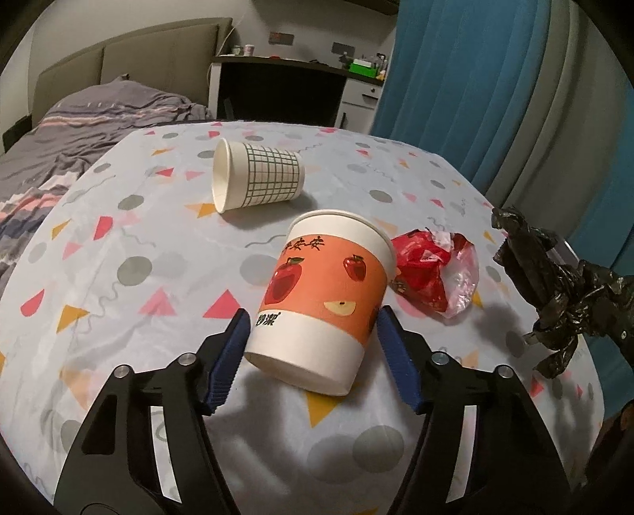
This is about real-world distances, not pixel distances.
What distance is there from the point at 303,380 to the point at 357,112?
1.388m

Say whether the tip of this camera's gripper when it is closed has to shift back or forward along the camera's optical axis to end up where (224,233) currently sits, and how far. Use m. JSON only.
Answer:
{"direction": "forward", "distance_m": 0.065}

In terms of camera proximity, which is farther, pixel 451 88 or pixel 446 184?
pixel 451 88

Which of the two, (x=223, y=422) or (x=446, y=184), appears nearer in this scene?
(x=223, y=422)

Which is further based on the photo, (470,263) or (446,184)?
(446,184)

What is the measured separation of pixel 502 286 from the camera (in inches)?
8.94

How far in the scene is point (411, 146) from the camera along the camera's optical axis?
56.0 cm

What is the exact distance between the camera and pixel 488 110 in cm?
48.9

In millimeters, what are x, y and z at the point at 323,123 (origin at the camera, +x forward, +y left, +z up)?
(1300, -55, 775)

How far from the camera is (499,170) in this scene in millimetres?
510

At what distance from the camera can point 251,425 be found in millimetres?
100

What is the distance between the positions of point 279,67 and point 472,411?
5.238ft

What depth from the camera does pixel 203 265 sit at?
0.167 meters

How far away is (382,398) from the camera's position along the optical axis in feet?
0.403

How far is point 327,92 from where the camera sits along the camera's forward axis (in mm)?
1171

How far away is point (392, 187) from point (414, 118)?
803mm

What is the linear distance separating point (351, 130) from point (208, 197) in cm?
125.3

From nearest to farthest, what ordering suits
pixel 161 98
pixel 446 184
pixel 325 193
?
pixel 325 193 → pixel 446 184 → pixel 161 98

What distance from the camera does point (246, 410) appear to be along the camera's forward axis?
105 mm

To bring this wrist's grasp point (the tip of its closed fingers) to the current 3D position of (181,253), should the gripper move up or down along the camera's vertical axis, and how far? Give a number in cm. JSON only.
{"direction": "up", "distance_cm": 3.4}

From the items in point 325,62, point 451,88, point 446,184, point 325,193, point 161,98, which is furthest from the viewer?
point 325,62

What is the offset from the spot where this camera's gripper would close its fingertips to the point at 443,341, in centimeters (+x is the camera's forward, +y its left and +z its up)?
(2.9, -10.0, -3.4)

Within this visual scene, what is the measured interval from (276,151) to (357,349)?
182 millimetres

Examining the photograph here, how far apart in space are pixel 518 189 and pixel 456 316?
528 mm

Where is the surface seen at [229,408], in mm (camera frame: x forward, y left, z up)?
(103, 45, -83)

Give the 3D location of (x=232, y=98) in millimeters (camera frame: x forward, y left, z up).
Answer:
(1237, 519, 972)

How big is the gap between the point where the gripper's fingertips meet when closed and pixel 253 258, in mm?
77
